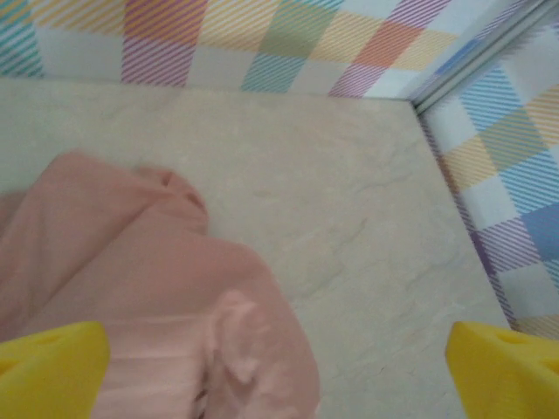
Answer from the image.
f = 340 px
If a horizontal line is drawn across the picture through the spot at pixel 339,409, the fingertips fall above it.
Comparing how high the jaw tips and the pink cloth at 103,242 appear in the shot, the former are lower.
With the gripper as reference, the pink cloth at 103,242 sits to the left.
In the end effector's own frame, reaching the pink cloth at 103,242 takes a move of 179 mm to the left, 114 mm down and 239 mm forward.
